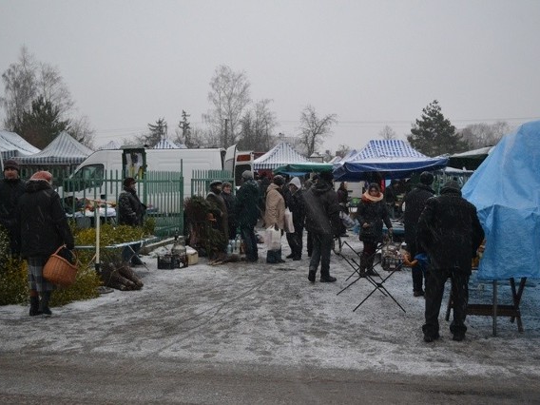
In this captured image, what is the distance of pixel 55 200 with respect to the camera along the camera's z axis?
755cm

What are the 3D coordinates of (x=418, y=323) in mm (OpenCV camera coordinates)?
(1942, 1582, 7417)

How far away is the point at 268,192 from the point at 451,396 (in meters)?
8.87

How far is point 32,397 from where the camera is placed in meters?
4.69

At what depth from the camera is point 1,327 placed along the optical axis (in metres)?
6.92

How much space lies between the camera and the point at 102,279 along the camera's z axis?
31.1 ft

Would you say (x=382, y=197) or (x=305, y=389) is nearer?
(x=305, y=389)

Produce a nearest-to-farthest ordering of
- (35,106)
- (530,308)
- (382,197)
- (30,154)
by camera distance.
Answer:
(530,308), (382,197), (30,154), (35,106)

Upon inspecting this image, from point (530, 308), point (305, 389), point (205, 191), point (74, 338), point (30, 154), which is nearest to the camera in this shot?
point (305, 389)

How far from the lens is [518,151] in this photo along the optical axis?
7.57 m

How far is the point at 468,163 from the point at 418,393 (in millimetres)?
8816

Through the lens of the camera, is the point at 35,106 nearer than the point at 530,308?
No

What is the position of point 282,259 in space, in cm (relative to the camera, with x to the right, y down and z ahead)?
(32, 141, 1417)

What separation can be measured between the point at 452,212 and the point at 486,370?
5.98 ft

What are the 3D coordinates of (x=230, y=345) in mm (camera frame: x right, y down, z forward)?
(-436, 1582, 6296)

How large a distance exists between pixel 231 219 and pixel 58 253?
273 inches

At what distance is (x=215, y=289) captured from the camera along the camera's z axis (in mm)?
9780

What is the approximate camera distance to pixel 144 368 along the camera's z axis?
5469 millimetres

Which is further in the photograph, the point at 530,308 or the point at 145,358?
the point at 530,308

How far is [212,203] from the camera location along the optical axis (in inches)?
527

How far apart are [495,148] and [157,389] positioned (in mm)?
5730

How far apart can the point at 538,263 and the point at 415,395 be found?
2.75 meters

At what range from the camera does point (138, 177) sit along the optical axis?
14.5 m
